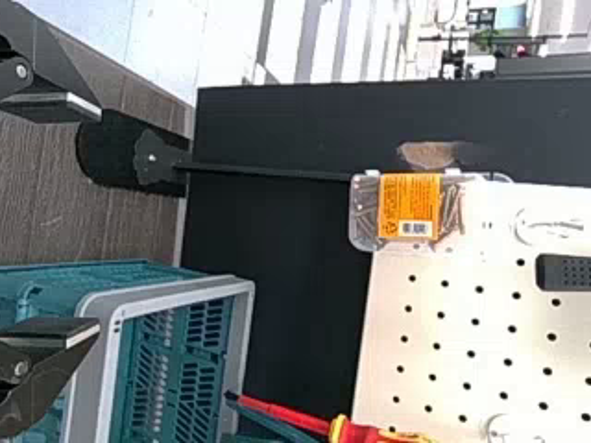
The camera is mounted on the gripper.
Judging from the image, how far is the stand at (152, 155) from the surface at (176, 251)? Use millimetres.
=> Approx. 134 mm.
what is distance between the surface at (560, 135) and the surface at (139, 397)
Use millimetres.
=> Approx. 534 mm.
Range to the surface at (139, 397)? Use millimetres.
=> Approx. 463 mm.
is the camera less than 300 mm away from the stand at (152, 155)
Answer yes or no.
=> No.
farther from camera: the surface at (207, 240) or the surface at (560, 135)?
=> The surface at (207, 240).
